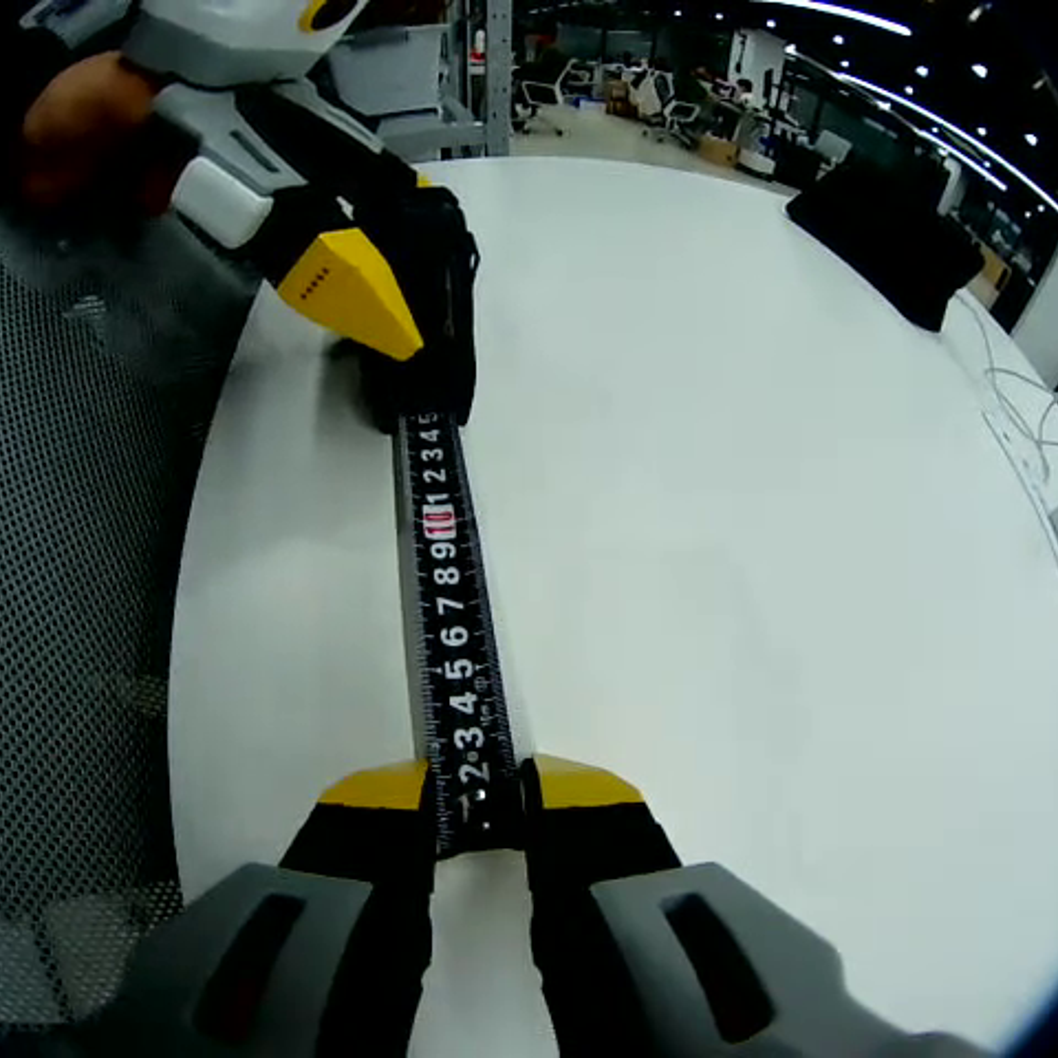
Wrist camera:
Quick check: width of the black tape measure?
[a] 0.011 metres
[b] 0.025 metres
b
